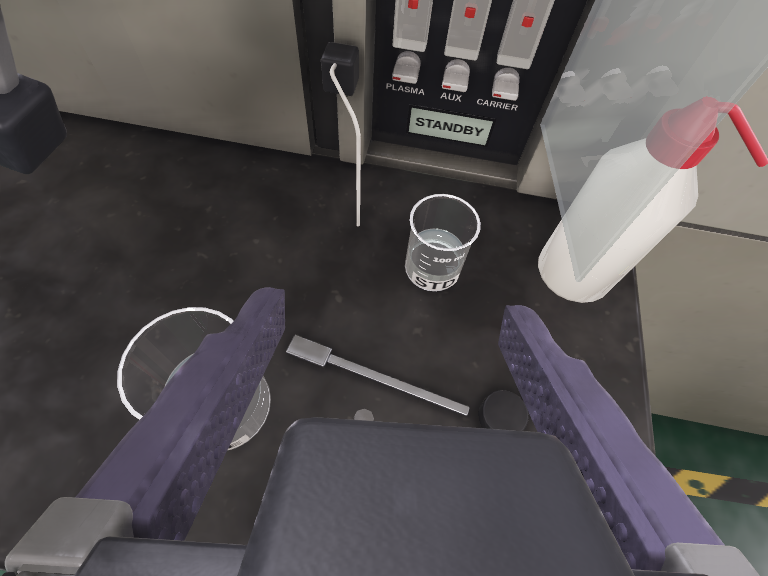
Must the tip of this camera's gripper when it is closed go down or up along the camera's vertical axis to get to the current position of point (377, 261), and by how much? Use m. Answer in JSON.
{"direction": "up", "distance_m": 0.036}

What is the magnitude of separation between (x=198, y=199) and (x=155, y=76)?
0.383 ft

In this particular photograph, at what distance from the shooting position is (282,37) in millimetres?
361

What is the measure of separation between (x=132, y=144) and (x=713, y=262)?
643mm

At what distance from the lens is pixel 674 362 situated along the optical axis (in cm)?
71.5

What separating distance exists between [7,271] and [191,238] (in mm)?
156

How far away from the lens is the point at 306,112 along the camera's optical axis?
424 mm

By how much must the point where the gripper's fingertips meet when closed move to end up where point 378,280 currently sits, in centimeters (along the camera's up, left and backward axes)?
(1.8, 0.9, -24.1)

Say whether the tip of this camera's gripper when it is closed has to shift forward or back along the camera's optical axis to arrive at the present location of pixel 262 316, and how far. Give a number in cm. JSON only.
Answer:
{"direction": "back", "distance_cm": 2.6}

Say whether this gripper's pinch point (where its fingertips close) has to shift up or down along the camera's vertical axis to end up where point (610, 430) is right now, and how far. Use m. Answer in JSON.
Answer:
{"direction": "down", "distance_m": 0.021}

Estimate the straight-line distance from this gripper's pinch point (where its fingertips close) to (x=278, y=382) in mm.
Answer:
219

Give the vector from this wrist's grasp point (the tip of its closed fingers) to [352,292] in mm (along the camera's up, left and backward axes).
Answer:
(7, 32, -234)

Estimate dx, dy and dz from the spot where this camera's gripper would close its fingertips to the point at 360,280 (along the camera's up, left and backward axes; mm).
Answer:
(18, 25, -240)

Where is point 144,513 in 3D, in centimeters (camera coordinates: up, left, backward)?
(-3.7, 3.9, -7.3)

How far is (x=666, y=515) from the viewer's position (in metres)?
0.08

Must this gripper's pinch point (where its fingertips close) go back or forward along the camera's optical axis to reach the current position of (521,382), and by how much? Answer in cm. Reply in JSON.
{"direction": "back", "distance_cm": 2.9}

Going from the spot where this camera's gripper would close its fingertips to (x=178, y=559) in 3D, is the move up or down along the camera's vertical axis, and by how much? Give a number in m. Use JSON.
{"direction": "down", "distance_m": 0.023}

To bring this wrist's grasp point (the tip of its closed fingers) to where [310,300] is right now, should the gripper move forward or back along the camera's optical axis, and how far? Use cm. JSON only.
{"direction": "forward", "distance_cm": 22.8}

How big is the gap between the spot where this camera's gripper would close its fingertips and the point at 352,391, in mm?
205

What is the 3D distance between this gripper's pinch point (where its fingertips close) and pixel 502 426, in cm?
21.1
